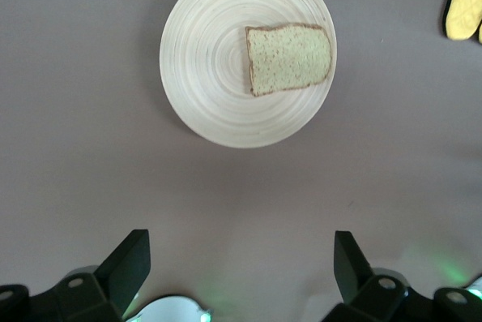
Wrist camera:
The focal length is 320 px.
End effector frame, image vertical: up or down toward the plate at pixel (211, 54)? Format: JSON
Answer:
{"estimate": "up"}
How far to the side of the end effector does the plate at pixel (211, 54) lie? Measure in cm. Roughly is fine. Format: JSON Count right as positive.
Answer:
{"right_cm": -7}
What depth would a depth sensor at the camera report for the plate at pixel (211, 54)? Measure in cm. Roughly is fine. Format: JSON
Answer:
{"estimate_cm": 52}
